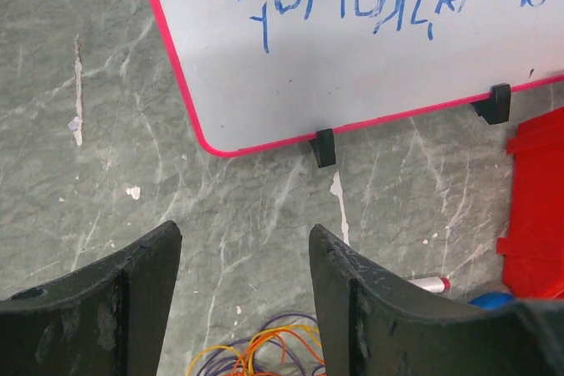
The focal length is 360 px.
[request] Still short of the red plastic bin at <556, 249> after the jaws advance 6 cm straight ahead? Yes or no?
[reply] no
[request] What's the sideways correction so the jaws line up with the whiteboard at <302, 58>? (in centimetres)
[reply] Approximately 3.5 cm to the right.
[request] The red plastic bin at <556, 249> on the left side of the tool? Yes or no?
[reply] no
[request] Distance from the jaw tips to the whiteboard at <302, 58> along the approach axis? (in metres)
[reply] It's 0.145 m.
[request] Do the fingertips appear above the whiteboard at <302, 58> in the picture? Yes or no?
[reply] No.
